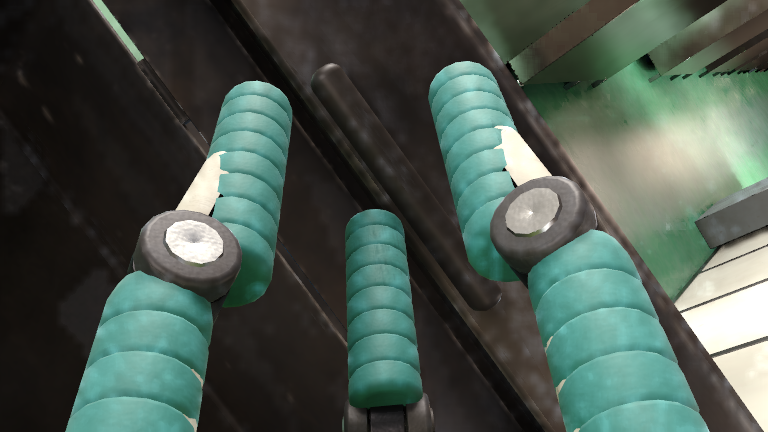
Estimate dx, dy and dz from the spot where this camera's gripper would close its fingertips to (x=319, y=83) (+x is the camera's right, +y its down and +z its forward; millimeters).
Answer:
(-12, -24, 20)

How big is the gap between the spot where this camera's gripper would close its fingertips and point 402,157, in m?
0.024

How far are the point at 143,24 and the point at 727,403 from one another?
0.319m

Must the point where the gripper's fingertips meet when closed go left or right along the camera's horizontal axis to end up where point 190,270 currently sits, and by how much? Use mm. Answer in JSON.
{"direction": "left", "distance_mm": 22}

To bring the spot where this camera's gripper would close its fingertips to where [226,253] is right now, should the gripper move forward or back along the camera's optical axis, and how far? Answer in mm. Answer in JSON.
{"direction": "back", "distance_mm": 41}

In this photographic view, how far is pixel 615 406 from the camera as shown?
0.216 ft

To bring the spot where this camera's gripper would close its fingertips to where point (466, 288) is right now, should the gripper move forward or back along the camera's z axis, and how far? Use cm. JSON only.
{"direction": "forward", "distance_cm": 2.3}

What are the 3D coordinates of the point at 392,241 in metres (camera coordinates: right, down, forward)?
(0.002, 0.006, 0.143)

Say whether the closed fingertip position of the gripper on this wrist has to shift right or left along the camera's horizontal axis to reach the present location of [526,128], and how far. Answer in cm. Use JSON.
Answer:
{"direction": "right", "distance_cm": 4.1}

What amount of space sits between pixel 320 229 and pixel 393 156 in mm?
211

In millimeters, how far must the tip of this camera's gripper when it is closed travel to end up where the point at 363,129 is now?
24

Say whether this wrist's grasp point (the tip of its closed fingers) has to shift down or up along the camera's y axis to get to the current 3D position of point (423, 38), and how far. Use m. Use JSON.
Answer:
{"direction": "up", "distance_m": 0.038}

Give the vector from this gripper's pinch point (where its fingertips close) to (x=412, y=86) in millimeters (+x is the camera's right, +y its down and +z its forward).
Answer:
(10, -26, 32)

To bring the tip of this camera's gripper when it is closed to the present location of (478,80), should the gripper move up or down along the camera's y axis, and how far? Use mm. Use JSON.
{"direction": "up", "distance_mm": 18}

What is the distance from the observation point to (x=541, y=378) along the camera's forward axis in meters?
0.160

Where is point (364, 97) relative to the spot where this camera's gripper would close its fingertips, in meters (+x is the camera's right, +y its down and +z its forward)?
(-0.001, -0.022, 0.028)

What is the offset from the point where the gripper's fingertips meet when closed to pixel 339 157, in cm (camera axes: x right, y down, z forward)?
(-2.1, -2.5, 22.2)

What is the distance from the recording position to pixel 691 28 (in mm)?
5262

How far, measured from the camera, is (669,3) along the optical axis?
10.599 feet
